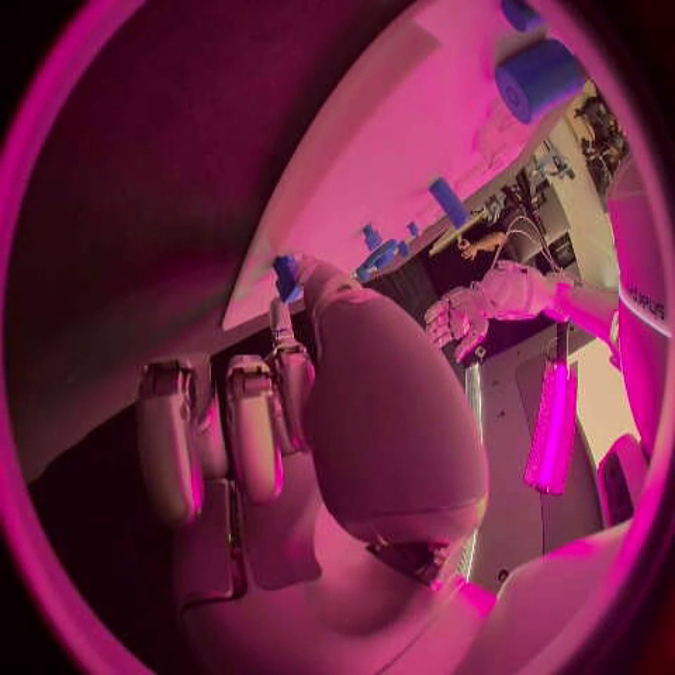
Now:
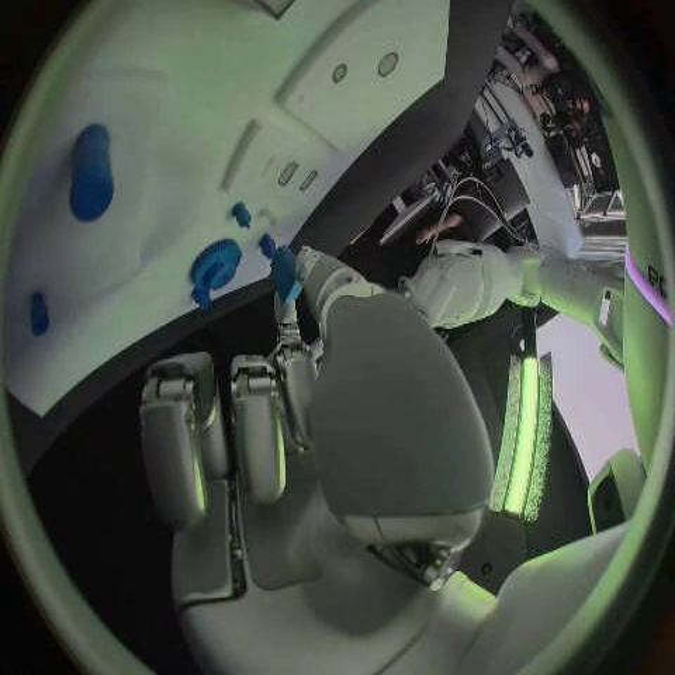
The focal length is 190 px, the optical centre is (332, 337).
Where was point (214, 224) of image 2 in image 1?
[399, 230]
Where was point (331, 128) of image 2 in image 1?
[463, 193]
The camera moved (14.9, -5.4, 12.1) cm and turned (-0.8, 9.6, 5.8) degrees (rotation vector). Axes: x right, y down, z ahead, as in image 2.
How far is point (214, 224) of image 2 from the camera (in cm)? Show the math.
In image 1: (399, 230)
Lens distortion: too large to triangulate
Depth by eye ≈ 14.1 cm
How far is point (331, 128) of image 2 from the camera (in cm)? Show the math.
In image 1: (463, 193)
Lens distortion: too large to triangulate
Depth by eye ≈ 13.0 cm
